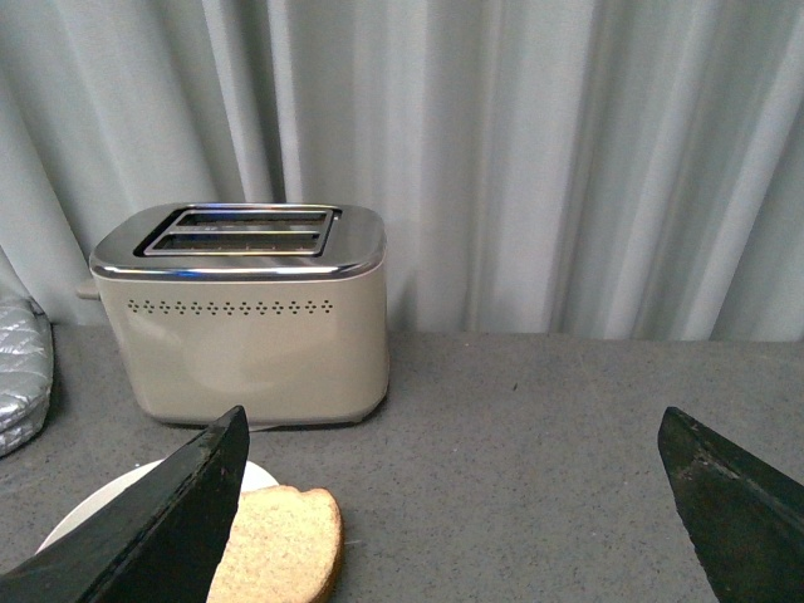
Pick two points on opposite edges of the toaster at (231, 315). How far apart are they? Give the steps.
True size ≈ 23.5 cm
Edge pixels: (109, 318), (386, 312)
Size in the image = √((386 - 109)² + (318 - 312)²) = 277 px
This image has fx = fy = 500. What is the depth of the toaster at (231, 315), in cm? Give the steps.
Distance = focal length · true size / size in the image = 500 · 23.5 / 277 = 42.4 cm
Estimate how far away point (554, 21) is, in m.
0.474
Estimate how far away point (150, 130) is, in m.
0.514
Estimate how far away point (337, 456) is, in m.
0.463
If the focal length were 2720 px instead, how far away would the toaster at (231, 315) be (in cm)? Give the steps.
Distance = focal length · true size / size in the image = 2720 · 23.5 / 277 = 230.8 cm
